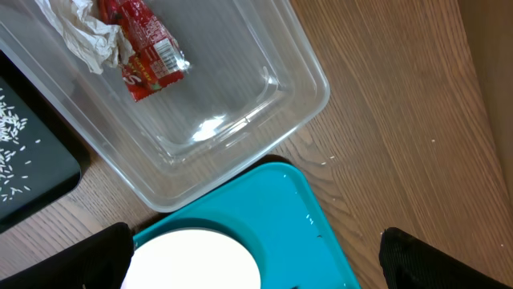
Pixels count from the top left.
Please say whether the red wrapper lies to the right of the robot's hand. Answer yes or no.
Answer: no
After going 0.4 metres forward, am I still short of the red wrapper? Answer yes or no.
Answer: no
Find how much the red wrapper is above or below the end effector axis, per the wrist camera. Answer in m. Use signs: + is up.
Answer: +0.026
